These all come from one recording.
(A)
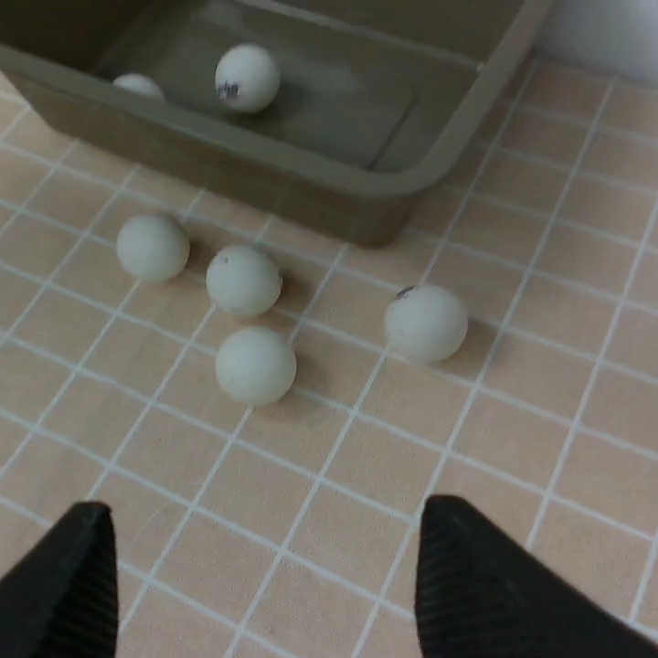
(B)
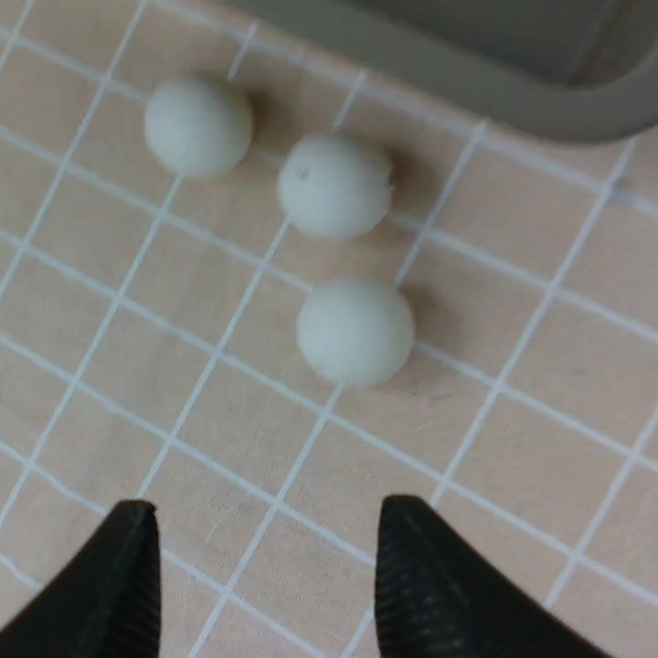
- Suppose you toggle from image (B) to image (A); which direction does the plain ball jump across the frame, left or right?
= left
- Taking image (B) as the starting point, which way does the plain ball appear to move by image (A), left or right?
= left
